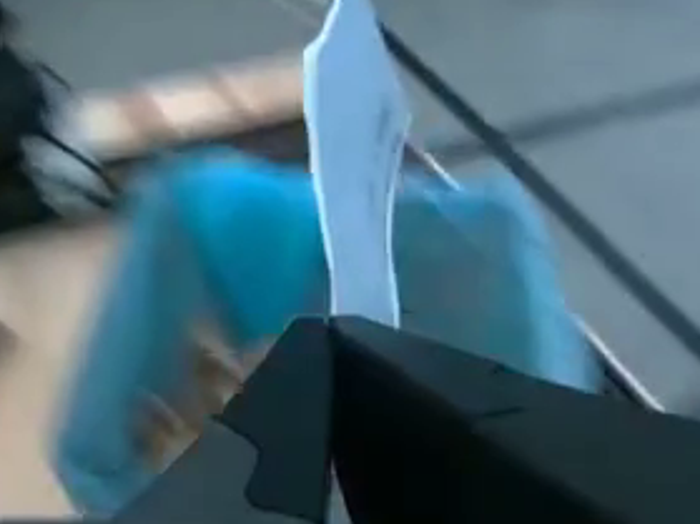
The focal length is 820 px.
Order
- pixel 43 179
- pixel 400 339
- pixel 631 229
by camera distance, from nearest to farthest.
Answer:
pixel 400 339, pixel 43 179, pixel 631 229

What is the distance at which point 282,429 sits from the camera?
0.239ft

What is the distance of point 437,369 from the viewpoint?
8.6 centimetres

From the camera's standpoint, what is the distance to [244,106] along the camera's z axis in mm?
854

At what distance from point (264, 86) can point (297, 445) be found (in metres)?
0.85

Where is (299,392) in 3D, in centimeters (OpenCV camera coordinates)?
(-0.5, 1.3, 8.1)

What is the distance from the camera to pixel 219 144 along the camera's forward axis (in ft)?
2.62

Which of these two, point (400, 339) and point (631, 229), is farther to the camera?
point (631, 229)

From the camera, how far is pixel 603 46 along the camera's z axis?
2.85 meters

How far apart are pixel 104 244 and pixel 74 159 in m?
0.09

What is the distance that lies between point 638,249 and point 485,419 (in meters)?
2.13

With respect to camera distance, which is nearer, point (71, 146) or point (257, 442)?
point (257, 442)

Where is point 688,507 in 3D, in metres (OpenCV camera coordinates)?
(0.020, 0.015, 0.053)

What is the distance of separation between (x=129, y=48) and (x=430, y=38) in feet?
3.31

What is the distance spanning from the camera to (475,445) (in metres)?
0.07

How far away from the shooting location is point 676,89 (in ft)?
8.79

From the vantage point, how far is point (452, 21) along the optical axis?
286.8 centimetres
